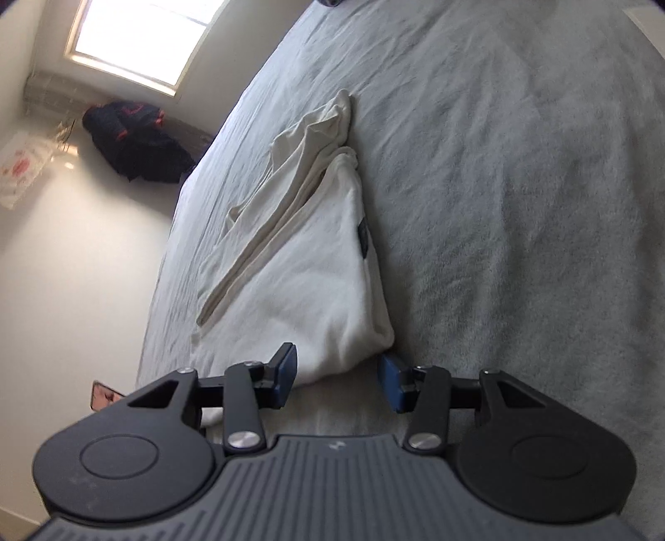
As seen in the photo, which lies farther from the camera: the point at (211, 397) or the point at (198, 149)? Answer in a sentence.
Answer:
The point at (198, 149) is the more distant one.
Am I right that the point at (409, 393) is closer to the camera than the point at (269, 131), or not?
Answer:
Yes.
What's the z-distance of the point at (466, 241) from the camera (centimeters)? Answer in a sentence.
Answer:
It's 13.5 cm away.
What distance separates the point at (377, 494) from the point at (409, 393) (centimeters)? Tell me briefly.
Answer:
Somewhere around 5.2 cm.
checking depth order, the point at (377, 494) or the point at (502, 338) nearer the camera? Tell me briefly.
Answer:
The point at (377, 494), I think.
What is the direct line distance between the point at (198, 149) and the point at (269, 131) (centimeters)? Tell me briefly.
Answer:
About 241.0 cm, straight-line.
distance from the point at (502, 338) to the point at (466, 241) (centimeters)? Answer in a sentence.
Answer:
I get 4.9 cm.
